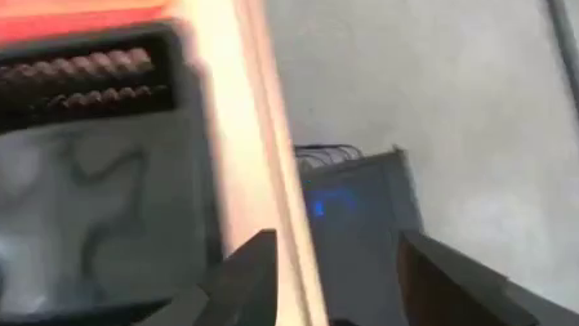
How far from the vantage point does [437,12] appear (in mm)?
1380

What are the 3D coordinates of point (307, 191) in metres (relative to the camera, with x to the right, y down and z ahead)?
(0.032, 0.051, 0.739)

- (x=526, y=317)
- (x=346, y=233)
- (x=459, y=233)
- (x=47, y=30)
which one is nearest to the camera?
(x=526, y=317)

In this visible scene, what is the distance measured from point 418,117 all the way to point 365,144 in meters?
0.198

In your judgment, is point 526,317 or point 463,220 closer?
point 526,317

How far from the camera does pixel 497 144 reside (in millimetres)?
1342

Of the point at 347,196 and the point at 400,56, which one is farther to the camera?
the point at 400,56

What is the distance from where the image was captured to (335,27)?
4.301 ft

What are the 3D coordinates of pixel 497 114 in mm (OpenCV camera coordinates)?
(678, -159, 1360)

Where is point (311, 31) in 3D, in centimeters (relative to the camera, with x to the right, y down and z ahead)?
(6.8, -39.9, 129.6)

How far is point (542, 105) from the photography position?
4.577ft

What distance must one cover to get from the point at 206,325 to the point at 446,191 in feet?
4.347

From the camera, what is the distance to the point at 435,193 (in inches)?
50.29

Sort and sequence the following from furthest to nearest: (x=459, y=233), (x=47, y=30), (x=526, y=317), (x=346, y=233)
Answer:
(x=459, y=233)
(x=346, y=233)
(x=47, y=30)
(x=526, y=317)

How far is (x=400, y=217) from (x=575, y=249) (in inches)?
36.69

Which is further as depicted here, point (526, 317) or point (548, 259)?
point (548, 259)

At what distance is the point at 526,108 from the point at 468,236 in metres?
0.482

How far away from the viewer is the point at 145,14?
18.5 centimetres

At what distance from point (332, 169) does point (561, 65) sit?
1.148m

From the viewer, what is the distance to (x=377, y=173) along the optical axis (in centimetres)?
78.2

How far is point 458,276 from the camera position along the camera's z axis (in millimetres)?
77

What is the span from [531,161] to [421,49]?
51.8 centimetres

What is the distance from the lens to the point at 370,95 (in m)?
1.296
